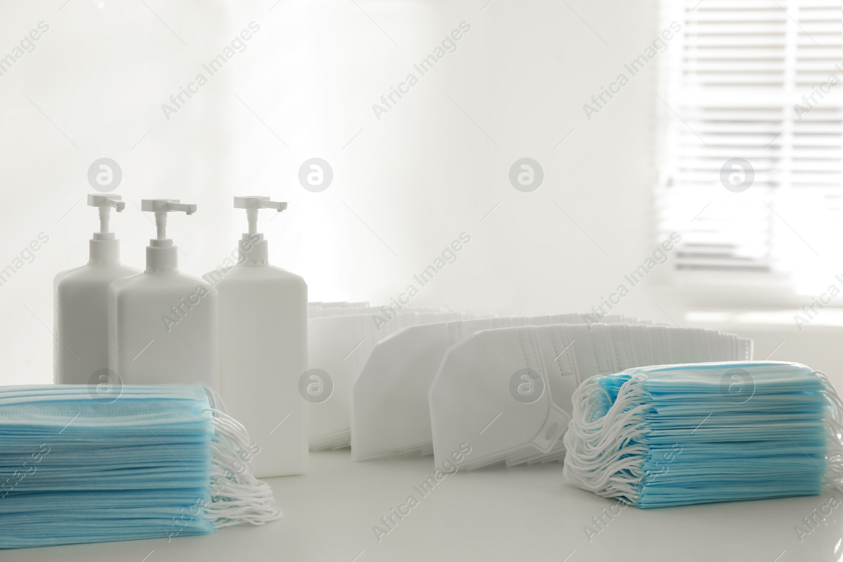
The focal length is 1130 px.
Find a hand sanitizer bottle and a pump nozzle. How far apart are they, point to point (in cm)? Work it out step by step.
Hand sanitizer bottle: pixel (263, 348), depth ≈ 80.9 cm
Pump nozzle: pixel (161, 241), depth ≈ 77.0 cm
Gap in the image plane ≈ 9.9 cm
Depth gap = 80.9 - 77.0 = 3.9 cm
Straight-line distance = sqrt(gap in the image plane^2 + depth gap^2) = sqrt(9.9^2 + 3.9^2) = 10.6 cm
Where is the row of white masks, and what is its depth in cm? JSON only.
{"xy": [412, 380], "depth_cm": 86.2}
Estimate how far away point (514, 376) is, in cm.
84.8
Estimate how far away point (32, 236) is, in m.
1.028
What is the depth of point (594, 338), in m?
0.865
